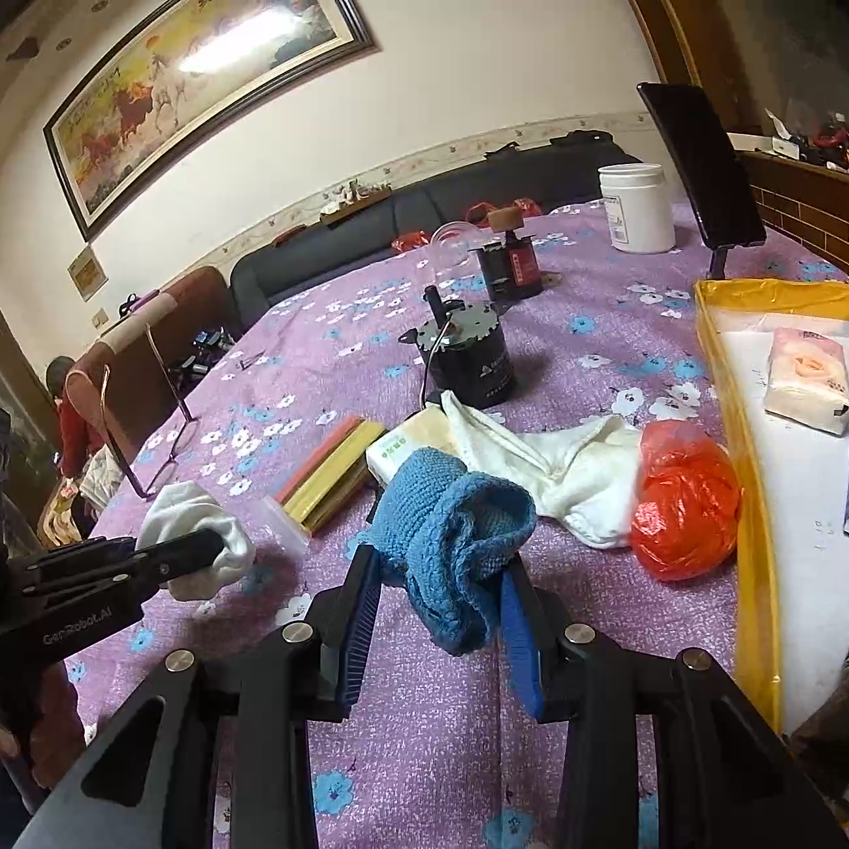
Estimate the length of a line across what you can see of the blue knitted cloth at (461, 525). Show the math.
True size ~ 4.3 cm
Endpoints: (411, 604), (494, 476)
Apparent size = sqrt((494 - 411)**2 + (604 - 476)**2) = 153 px
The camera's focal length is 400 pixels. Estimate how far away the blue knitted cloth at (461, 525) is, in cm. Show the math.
Distance from the camera = focal length * true size / apparent size = 400 * 4.3 / 153 = 11.2 cm
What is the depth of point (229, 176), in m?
1.38
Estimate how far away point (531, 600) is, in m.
0.09
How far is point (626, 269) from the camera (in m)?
0.36
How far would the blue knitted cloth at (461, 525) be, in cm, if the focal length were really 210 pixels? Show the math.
Distance from the camera = focal length * true size / apparent size = 210 * 4.3 / 153 = 5.9 cm
